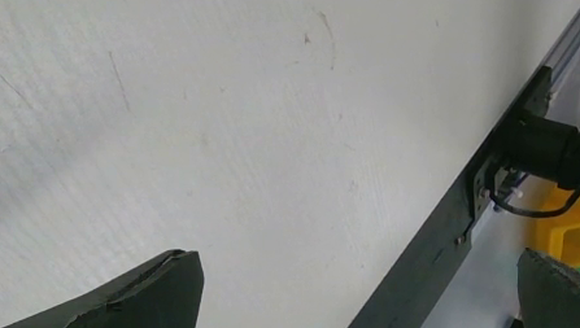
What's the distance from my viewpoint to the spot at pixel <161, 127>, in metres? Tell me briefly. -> Around 0.241 meters.
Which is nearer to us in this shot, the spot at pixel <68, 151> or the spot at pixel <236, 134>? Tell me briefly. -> The spot at pixel <68, 151> is closer.
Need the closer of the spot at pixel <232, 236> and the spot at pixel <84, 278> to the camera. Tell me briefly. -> The spot at pixel <84, 278> is closest.
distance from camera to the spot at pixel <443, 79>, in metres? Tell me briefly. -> 0.426 meters.
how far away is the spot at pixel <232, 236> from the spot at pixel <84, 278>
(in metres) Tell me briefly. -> Around 0.080 meters, point to point.
